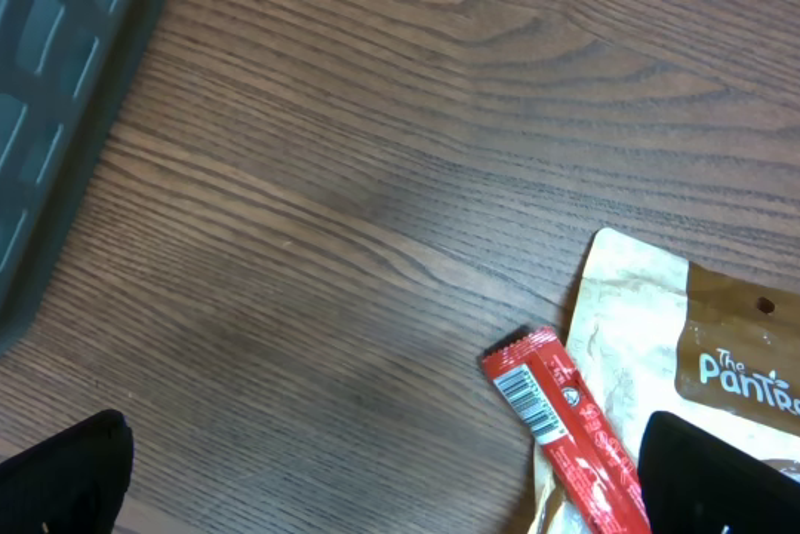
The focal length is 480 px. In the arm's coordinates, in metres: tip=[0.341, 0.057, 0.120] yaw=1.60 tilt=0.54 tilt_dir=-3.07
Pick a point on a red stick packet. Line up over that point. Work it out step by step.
Red stick packet: pixel (531, 370)
Spot straight below the gripper: (385, 364)
Error right in the image ~ 0.063 m
Error up in the image ~ -0.001 m
Image right, in the arm's axes = (cos(yaw), sin(yaw)) = (cos(1.60), sin(1.60)) = (-0.029, 1.000)
Image up, in the arm's axes = (-sin(yaw), cos(yaw)) = (-1.000, -0.029)
Move = error right * image right + error up * image up = 0.063 * (-0.029, 1.000) + (-0.001) * (-1.000, -0.029) = (-0.001, 0.063) m
New position = tip + move = (0.341, 0.057) + (-0.001, 0.063) = (0.340, 0.120) m
Distance to move = sqrt((-0.001)**2 + 0.063**2) = 0.063 m
Lined up before the move (within 0.02 m)? 0.063 >= 0.02, so no
